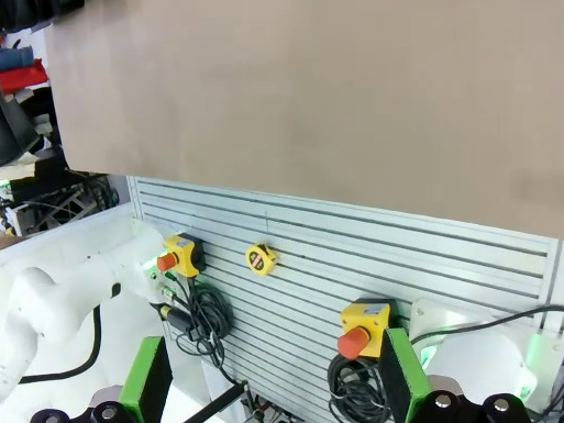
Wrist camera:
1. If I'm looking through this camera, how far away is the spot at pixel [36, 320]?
72.4 cm.
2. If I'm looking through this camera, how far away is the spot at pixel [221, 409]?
68.6 cm.
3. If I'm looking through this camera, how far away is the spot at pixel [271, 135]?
47.2 cm.
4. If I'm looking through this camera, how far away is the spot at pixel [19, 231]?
263.2 cm.
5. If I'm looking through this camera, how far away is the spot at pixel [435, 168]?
35.3 cm.
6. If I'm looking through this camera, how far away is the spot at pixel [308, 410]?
83.9 cm.
